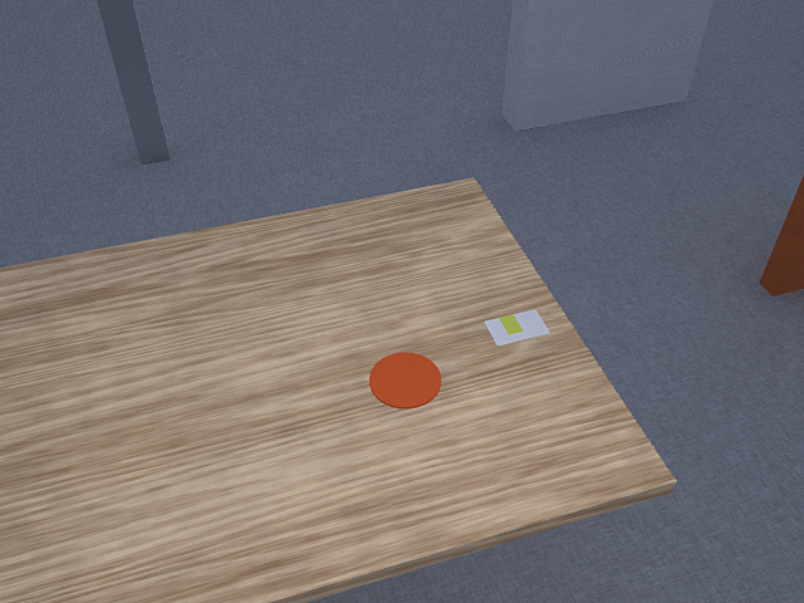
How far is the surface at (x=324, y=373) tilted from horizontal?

0 degrees

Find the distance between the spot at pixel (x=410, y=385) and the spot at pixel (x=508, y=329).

18.5 cm

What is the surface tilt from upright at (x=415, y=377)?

90 degrees

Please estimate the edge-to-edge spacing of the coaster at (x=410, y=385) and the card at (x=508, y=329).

10.1 cm

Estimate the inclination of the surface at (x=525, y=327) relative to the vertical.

90 degrees

